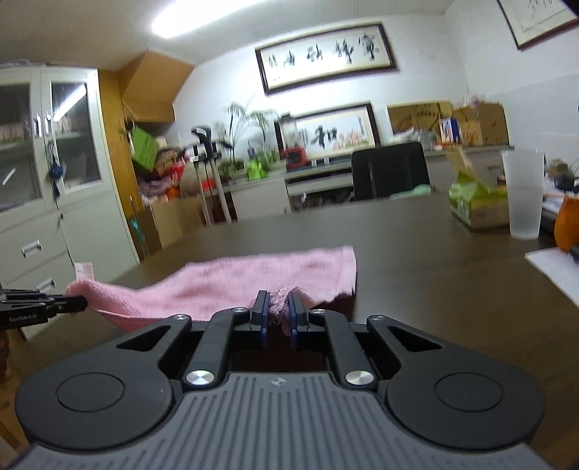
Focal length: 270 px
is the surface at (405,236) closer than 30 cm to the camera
No.
